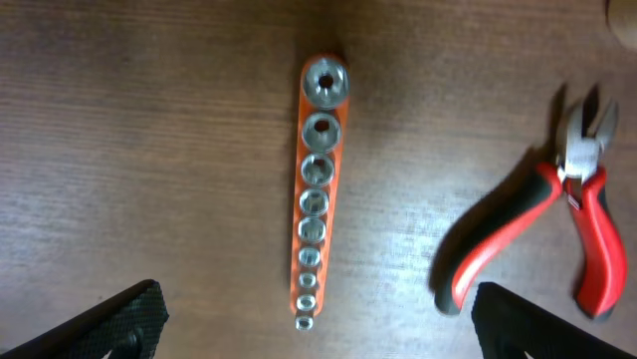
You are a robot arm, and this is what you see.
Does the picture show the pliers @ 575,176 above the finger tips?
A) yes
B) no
A) yes

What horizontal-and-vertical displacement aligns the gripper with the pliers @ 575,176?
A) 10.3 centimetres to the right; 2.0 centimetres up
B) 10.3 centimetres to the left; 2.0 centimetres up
A) 10.3 centimetres to the right; 2.0 centimetres up

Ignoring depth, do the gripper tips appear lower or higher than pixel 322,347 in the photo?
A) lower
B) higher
B) higher

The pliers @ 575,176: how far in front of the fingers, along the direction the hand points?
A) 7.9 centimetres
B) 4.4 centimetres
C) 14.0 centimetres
B) 4.4 centimetres

